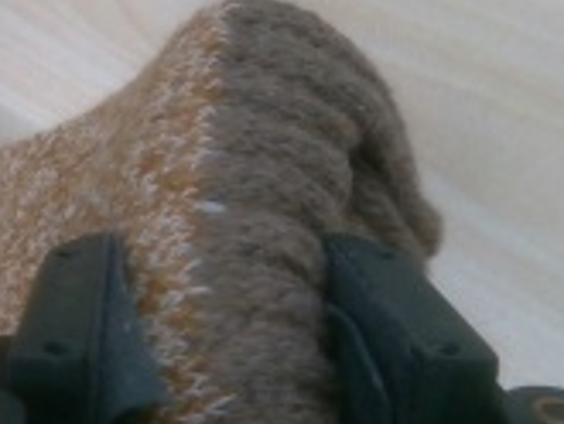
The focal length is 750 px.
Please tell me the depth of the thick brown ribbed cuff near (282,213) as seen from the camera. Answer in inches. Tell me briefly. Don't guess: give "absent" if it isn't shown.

About 3.9 inches from the camera.

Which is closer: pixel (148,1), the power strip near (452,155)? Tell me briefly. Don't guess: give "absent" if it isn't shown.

absent

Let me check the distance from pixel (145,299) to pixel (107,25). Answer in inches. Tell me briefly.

~5.3 inches

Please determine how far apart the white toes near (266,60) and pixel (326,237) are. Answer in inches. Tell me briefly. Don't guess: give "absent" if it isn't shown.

absent

